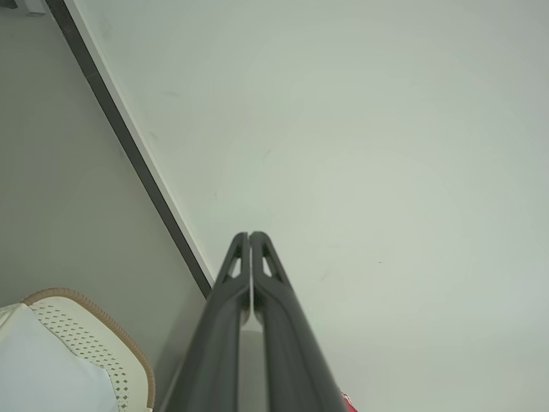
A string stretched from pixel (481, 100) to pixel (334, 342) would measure 85.8cm.
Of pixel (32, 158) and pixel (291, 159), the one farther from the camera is pixel (291, 159).
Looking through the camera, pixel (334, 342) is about 103.2cm away.
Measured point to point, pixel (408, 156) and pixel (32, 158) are 80.4cm apart.
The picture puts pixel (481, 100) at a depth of 63.4cm.
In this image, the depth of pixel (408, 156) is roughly 70.2cm.
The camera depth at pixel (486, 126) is 65.7cm.
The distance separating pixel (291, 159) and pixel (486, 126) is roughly 43.2cm.
